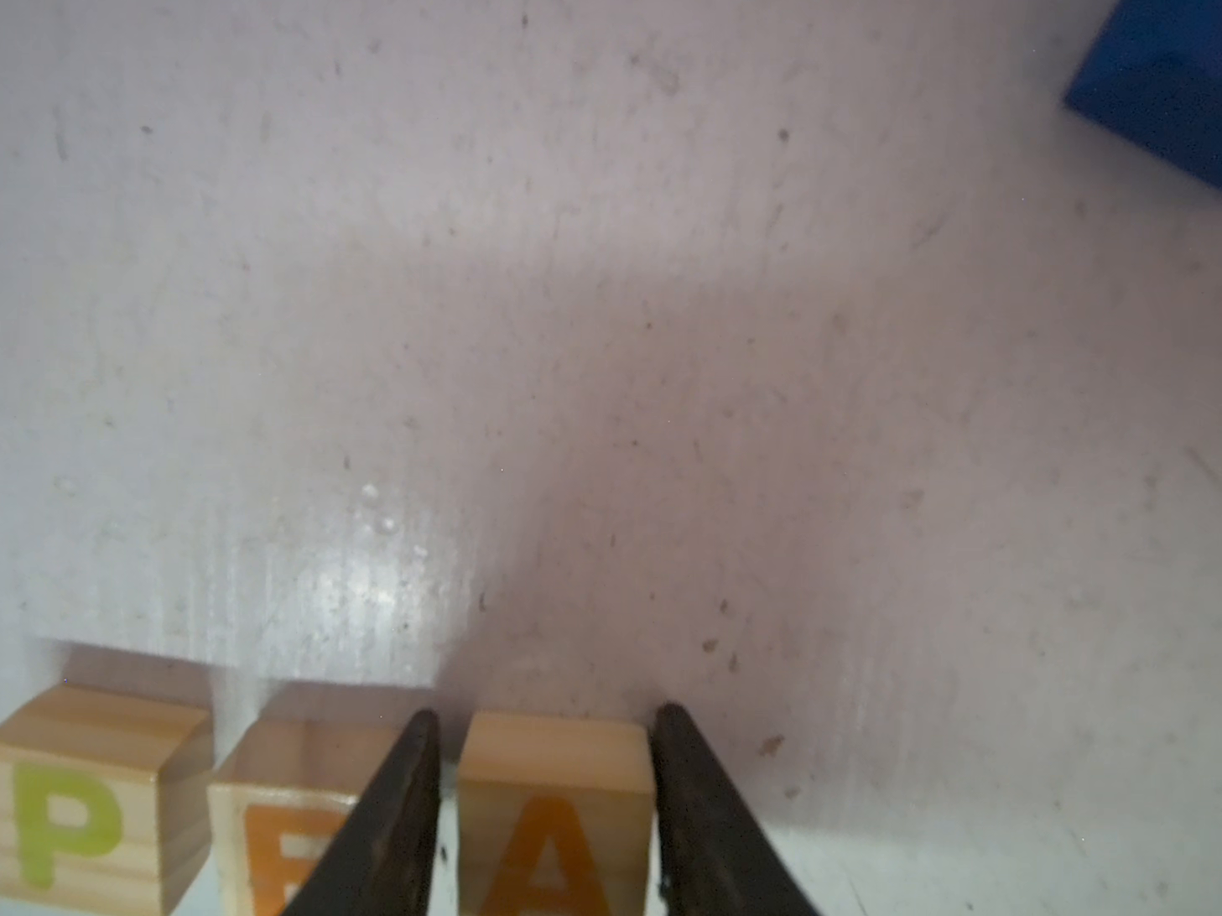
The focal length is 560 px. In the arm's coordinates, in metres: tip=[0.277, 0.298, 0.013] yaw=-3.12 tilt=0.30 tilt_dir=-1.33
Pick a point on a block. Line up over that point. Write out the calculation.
Block: pixel (555, 781)
Going straight down, the gripper lands at: (558, 740)
Gap right in the image ≈ 0.001 m
Gap up in the image ≈ 0.003 m
Image right, in the arm's axes = (cos(yaw), sin(yaw)) = (cos(-3.12), sin(-3.12)) = (-1.000, -0.022)
Image up, in the arm's axes = (-sin(yaw), cos(yaw)) = (0.022, -1.000)
Move = gap right * image right + gap up * image up = 0.001 * (-1.000, -0.022) + 0.003 * (0.022, -1.000) = (-0.001, -0.003) m
New position = tip + move = (0.277, 0.298) + (-0.001, -0.003) = (0.276, 0.295) m
Distance to move = sqrt((-0.001)^2 + (-0.003)^2) = 0.003 m
Lined up to begin with (within 0.02 m)? 0.003 < 0.02, so yes
